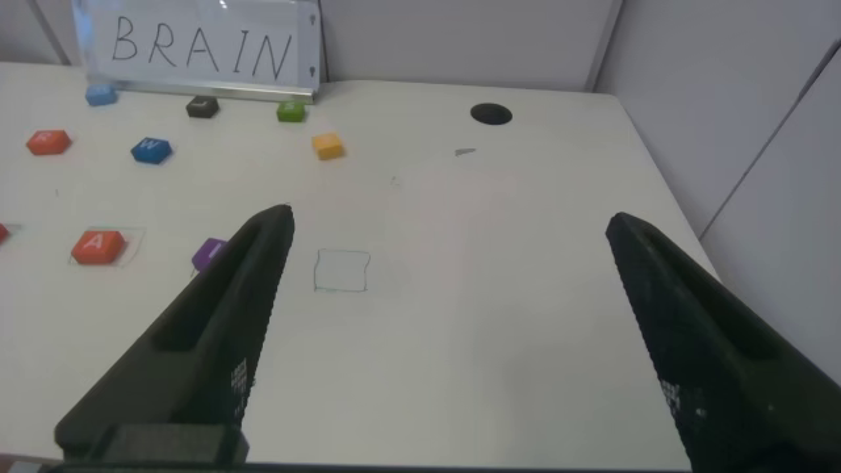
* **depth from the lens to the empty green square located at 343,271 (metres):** 0.398
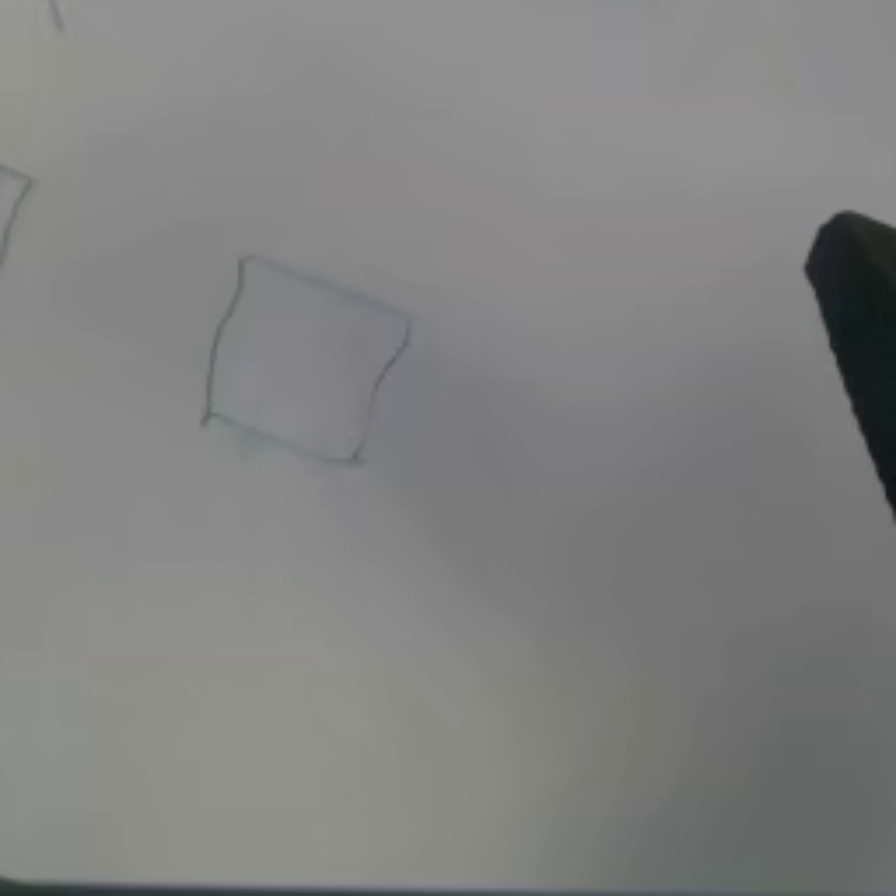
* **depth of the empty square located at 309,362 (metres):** 0.316
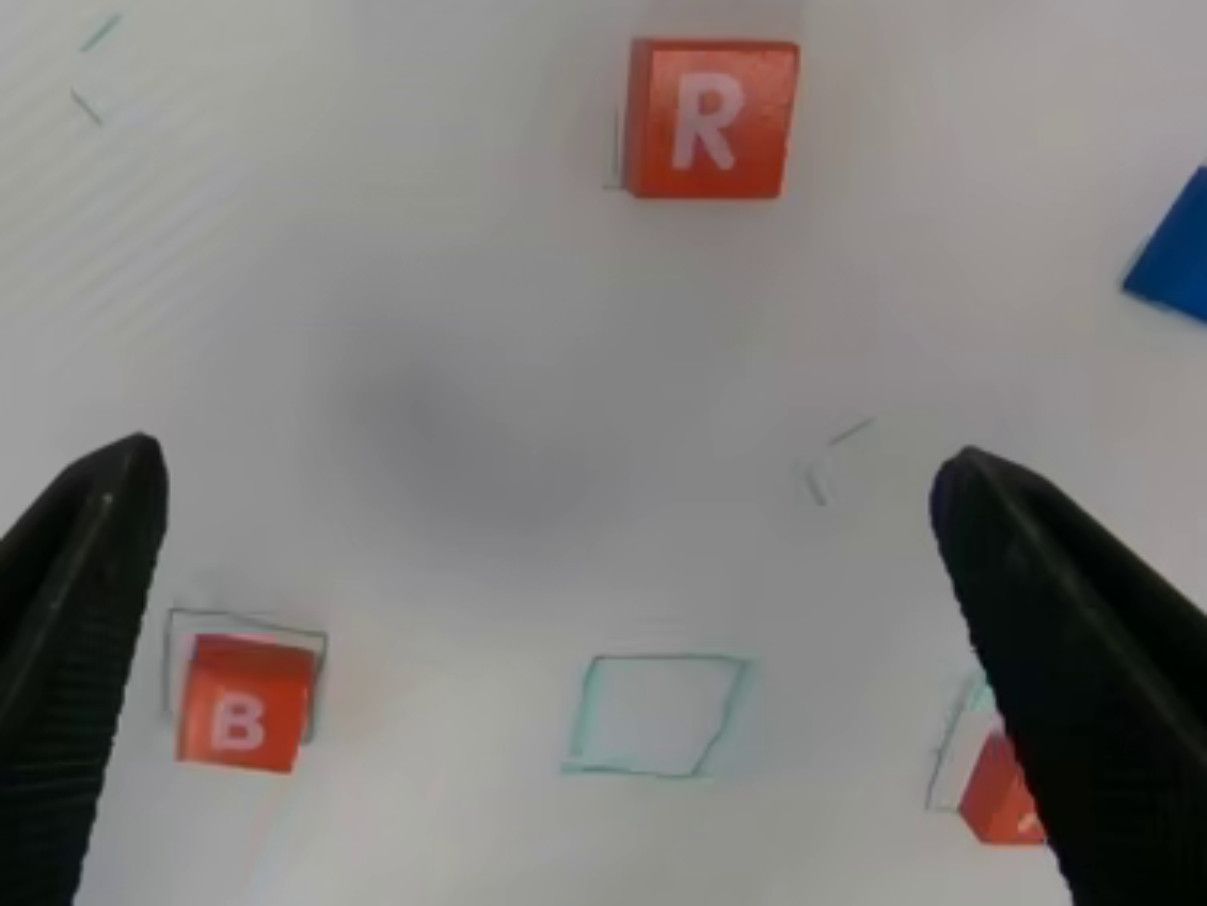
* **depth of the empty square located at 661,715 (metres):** 0.283
